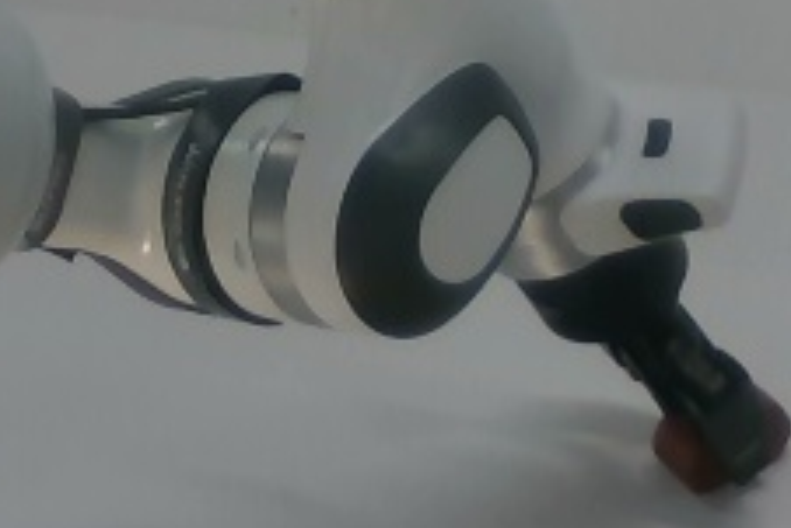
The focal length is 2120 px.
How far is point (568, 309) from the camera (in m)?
0.937
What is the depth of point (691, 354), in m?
0.946
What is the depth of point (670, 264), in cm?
93.8
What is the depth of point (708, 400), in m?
0.931
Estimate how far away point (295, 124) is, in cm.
82.6
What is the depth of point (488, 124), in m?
0.816
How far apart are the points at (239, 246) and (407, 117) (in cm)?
8.5
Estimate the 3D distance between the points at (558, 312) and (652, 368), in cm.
6.4
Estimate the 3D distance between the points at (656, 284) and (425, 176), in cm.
18.4
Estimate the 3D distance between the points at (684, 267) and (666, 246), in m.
0.018
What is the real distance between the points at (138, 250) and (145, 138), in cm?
4.6
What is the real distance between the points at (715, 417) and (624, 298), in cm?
6.8
